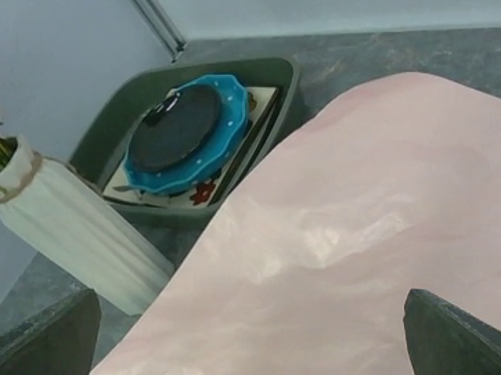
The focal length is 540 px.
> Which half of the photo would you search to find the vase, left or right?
left
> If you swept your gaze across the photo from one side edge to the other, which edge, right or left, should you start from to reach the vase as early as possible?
left
